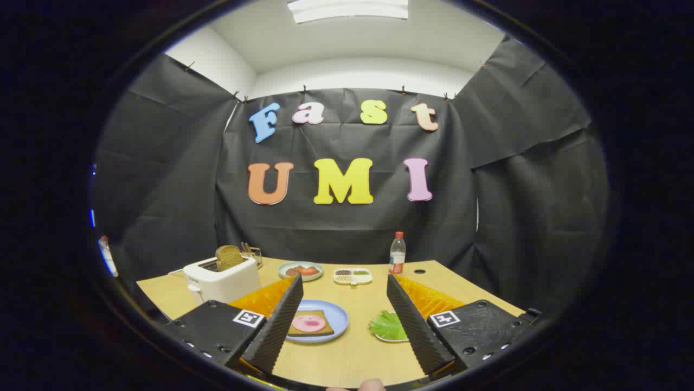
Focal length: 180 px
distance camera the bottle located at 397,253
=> 0.636 metres
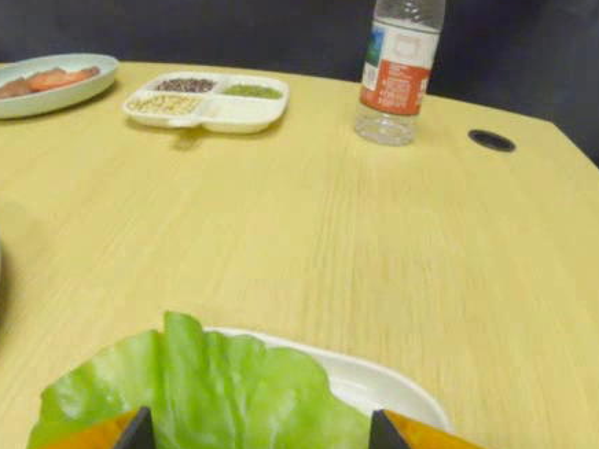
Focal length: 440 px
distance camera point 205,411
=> 0.145 metres
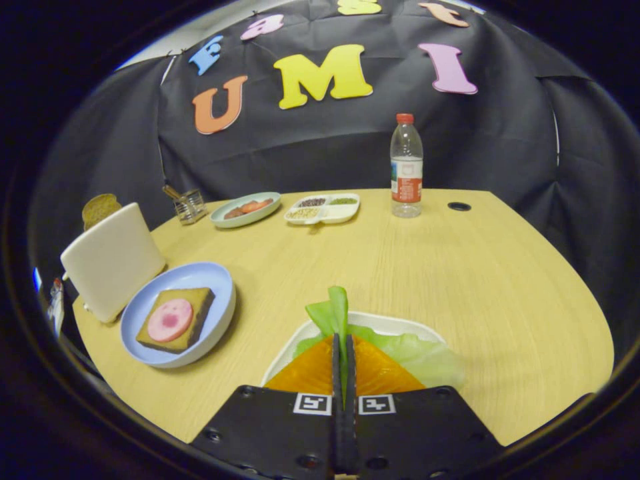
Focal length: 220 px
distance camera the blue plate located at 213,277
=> 0.291 metres
